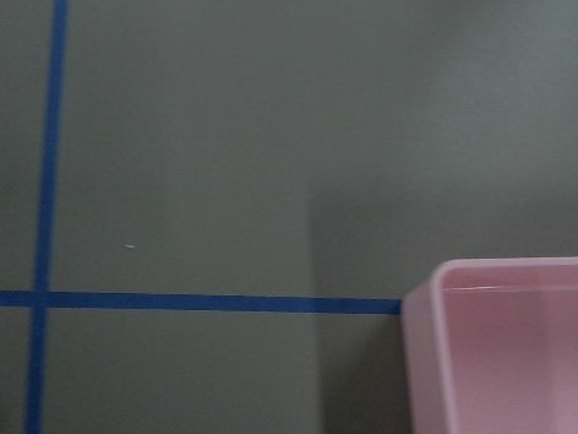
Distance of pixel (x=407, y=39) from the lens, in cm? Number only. 42.3
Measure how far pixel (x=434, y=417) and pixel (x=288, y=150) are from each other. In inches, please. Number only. 7.9
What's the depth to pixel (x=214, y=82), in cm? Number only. 40.8
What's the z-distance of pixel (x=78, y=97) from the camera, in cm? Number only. 40.1
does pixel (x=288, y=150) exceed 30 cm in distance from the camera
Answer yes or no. Yes.
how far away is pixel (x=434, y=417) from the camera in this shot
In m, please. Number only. 0.306
